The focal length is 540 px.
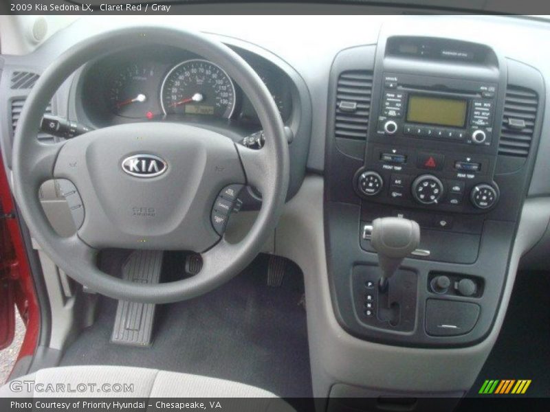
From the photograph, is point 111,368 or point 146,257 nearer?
point 111,368

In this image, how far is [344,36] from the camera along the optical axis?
135 centimetres

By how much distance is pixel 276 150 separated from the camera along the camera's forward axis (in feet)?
3.46

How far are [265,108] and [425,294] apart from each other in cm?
63

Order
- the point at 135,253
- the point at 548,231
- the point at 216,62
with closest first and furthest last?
1. the point at 216,62
2. the point at 548,231
3. the point at 135,253

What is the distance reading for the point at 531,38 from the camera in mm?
1370

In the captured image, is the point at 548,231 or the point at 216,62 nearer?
the point at 216,62

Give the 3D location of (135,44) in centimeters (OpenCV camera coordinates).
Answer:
(-27, -31, 103)

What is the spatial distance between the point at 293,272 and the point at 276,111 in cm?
96

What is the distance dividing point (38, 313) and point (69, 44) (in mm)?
908

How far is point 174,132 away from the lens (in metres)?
1.15

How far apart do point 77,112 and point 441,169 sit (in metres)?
0.93

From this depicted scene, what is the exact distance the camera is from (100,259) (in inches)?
74.6

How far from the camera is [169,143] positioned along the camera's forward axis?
45.1 inches

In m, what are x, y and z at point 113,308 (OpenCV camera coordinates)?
(-0.58, 0.37, 1.94)

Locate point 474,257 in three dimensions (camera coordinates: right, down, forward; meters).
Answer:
(0.50, 0.13, 1.34)

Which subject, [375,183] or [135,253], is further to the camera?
[135,253]

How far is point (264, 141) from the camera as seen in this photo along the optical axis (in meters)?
1.12

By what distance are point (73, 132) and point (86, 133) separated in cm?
4

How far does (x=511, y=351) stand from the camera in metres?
1.81

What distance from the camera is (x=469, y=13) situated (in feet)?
4.94

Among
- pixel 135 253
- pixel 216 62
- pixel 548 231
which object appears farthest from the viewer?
pixel 135 253

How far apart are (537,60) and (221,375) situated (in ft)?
4.30
